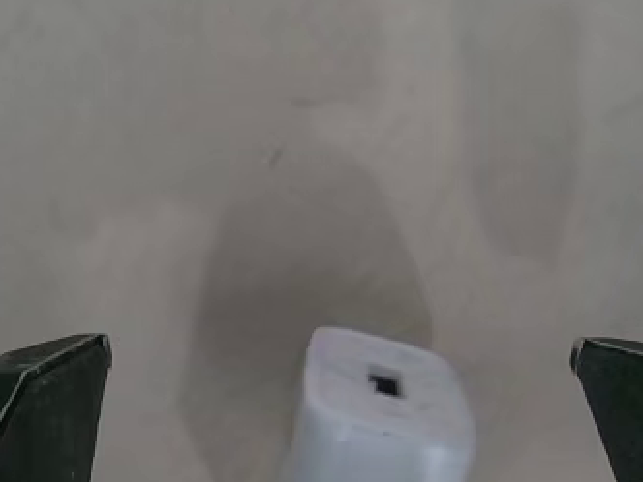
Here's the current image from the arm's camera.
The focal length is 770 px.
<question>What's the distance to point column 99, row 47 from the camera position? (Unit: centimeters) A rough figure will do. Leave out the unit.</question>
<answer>11</answer>
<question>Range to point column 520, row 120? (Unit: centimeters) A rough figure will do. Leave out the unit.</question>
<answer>11</answer>
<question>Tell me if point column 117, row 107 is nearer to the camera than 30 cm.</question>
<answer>yes</answer>
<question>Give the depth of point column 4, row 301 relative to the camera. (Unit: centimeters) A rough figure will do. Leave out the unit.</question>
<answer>12</answer>
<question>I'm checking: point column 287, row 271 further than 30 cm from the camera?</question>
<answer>no</answer>
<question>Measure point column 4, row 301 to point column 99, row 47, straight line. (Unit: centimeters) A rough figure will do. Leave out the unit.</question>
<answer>4</answer>
